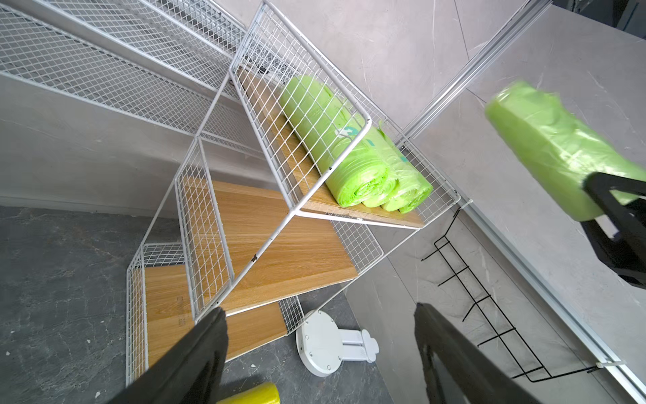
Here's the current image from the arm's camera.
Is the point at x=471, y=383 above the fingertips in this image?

no

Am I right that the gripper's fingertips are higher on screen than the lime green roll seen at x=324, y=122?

no

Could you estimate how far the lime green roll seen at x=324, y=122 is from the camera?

19.4 centimeters

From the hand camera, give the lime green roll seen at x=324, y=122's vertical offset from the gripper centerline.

5.1 centimeters up

